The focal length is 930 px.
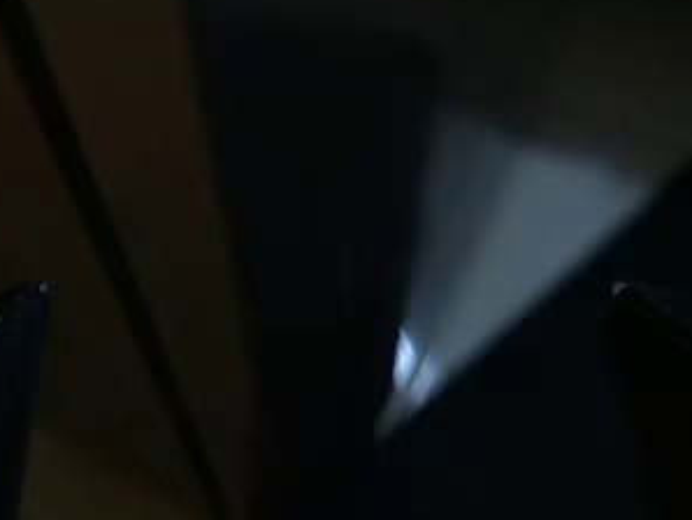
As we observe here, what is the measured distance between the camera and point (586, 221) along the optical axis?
0.83 meters

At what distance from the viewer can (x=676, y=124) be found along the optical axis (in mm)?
877

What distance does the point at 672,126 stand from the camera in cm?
87.5

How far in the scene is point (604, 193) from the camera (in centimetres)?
84.1

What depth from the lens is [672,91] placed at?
0.89 m
